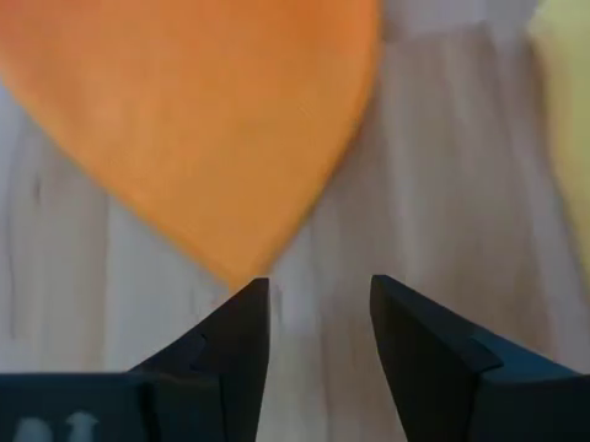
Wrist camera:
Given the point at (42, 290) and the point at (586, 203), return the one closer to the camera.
point at (586, 203)
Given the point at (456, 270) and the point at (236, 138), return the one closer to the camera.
point at (456, 270)
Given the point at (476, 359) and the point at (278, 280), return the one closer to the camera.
point at (476, 359)
